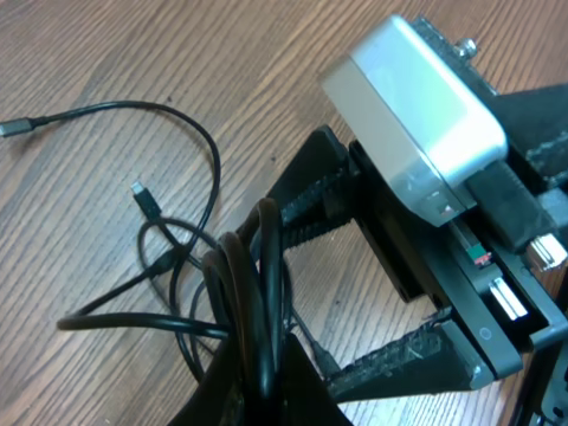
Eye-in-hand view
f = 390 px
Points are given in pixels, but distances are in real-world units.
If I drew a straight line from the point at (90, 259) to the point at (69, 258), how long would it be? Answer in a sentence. The distance of the point at (90, 259) from the point at (69, 258) is about 1.6 cm.
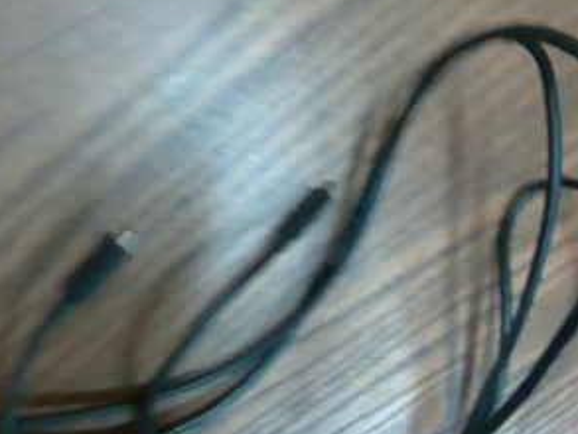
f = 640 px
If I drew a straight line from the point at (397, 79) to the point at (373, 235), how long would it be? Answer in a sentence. The distance of the point at (397, 79) from the point at (373, 235) is about 6.3 cm.
